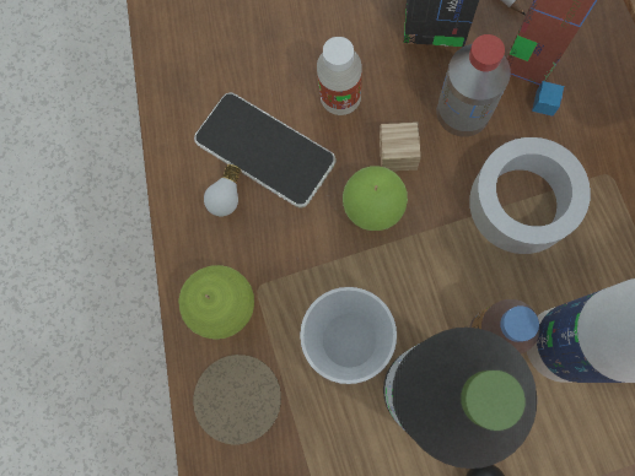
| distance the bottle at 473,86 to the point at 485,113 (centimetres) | 5 |
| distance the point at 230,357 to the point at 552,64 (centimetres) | 45 |
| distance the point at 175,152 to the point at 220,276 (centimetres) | 18 |
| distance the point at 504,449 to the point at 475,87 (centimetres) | 35 |
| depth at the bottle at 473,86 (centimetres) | 57 |
